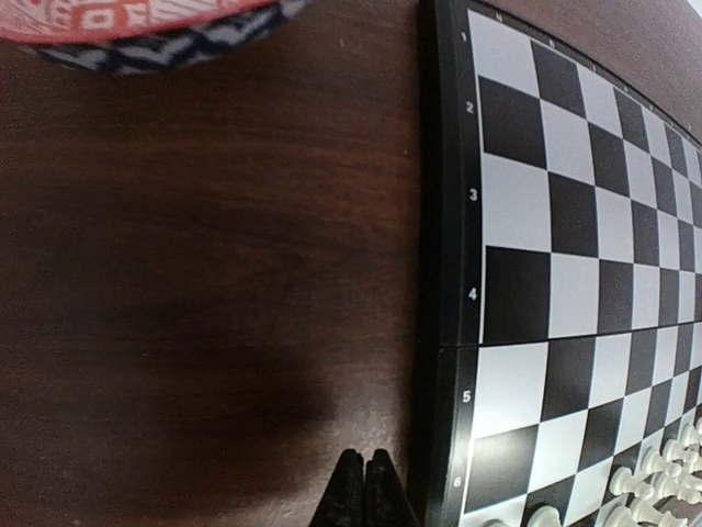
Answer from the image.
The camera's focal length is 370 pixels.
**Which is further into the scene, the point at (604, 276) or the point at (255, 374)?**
the point at (604, 276)

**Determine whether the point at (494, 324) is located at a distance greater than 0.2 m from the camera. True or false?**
false

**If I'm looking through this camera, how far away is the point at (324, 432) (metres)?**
0.114 m

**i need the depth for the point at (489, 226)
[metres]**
0.118 m

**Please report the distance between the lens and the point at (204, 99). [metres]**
0.104 m

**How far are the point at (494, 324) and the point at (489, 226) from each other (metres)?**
0.033 m

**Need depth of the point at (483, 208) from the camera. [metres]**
0.118 m

